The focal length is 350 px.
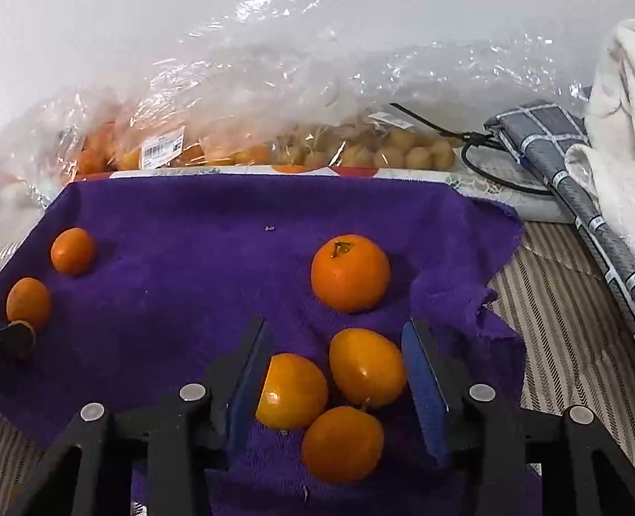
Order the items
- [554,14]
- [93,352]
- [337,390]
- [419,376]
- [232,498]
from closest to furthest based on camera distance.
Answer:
[419,376]
[232,498]
[337,390]
[93,352]
[554,14]

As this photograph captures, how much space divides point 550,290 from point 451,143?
0.521 feet

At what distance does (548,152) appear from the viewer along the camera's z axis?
19.6 centimetres

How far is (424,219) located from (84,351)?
0.233 meters

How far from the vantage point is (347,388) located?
0.456 feet

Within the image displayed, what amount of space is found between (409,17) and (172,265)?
300mm

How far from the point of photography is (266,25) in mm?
263

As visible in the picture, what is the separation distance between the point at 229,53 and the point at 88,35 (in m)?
0.230

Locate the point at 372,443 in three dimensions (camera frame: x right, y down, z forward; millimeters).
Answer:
(19, 69, 115)

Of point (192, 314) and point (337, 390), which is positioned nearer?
point (337, 390)

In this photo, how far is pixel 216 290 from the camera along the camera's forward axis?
8.15 inches

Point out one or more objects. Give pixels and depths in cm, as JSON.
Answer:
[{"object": "larger orange", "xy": [350, 272], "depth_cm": 17.0}, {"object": "grey checked cloth", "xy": [629, 283], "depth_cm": 13.3}]

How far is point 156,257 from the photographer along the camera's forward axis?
232 mm

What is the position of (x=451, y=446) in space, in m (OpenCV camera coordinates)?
(0.029, 0.042, 0.064)

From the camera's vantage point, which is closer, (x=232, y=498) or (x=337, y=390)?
(x=232, y=498)

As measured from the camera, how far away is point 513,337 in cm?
12.4

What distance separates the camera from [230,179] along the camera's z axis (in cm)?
24.0

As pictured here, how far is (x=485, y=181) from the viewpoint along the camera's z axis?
229mm
